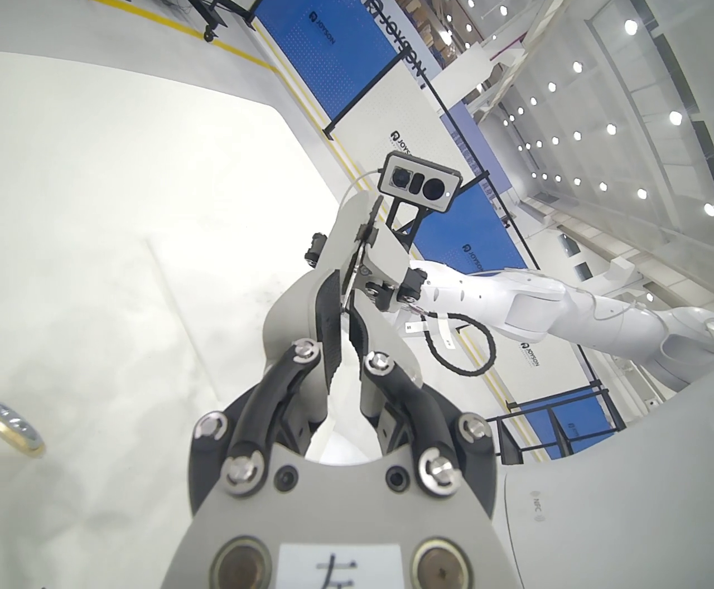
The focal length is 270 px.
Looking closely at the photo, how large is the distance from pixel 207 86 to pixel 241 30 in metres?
1.462

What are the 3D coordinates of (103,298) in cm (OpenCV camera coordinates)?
(-22.5, 0.3, 23.4)

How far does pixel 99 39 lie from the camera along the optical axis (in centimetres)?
113.4

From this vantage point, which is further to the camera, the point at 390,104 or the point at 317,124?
the point at 317,124

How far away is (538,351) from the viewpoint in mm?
3322

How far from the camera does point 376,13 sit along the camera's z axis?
236.1cm

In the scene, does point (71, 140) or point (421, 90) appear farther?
point (421, 90)

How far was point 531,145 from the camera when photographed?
6.109 metres

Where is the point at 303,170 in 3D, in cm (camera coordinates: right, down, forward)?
(-10.8, -30.5, 65.0)

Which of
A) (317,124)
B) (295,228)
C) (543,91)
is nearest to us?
(295,228)

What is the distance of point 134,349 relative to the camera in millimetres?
238

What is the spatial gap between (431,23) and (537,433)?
25.881 feet

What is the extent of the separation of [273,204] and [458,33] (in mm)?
7502

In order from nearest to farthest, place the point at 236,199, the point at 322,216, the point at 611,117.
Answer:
the point at 236,199 → the point at 322,216 → the point at 611,117

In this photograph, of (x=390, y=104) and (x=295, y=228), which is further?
(x=390, y=104)

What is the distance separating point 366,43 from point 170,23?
1736 mm

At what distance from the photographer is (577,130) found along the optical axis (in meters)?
5.045

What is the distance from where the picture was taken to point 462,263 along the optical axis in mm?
3059

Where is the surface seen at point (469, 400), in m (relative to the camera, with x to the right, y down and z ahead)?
(1.317, 1.135, 2.830)

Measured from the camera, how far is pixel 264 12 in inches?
103.21

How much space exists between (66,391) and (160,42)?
227.6 centimetres

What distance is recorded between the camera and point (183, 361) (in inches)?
10.55

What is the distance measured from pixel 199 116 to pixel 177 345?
403mm
